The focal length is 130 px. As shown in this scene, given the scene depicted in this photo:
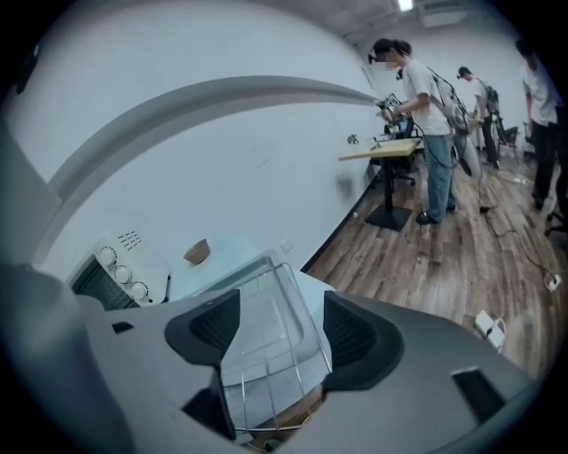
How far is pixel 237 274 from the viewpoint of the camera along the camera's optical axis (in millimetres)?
264

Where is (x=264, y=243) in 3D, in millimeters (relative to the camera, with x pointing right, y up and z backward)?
(-123, -124, -864)

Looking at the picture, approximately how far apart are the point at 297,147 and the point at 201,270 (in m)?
0.979

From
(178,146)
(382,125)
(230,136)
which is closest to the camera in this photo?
(178,146)

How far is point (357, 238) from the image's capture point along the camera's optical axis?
1.140m

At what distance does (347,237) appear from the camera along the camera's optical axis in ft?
3.987

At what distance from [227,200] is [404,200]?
176.6cm

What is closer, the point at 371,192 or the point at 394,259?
the point at 394,259

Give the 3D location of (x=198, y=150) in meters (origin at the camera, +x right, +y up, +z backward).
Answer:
(-0.444, 0.387, -0.577)

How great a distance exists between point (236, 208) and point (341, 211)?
3.378 ft

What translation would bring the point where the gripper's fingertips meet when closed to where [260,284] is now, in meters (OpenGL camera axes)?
(-0.037, -0.059, -0.130)

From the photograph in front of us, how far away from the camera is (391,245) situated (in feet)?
2.979

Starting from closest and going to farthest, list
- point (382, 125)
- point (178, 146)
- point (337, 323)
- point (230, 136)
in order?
point (337, 323)
point (178, 146)
point (230, 136)
point (382, 125)

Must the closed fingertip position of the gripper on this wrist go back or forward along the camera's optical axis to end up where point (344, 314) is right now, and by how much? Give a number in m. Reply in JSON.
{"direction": "back", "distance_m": 0.047}

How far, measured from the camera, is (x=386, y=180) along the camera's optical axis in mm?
1012

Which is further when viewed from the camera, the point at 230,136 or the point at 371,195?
the point at 371,195

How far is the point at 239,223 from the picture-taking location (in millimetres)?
754

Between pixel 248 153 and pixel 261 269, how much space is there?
71.3cm

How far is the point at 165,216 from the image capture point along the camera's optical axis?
1.725 ft

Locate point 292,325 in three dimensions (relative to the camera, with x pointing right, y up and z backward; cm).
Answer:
(1.1, -12.9, -14.6)

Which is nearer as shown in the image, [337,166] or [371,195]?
[337,166]

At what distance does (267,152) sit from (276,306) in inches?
33.87

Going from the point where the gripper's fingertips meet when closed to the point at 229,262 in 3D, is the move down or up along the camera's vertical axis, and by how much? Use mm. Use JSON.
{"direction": "down", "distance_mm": 54}

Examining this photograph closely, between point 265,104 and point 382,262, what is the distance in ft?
4.621

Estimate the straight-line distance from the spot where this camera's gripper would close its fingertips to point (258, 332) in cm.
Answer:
11.2

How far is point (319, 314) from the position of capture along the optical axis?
14.5cm

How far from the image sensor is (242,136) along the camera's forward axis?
696 millimetres
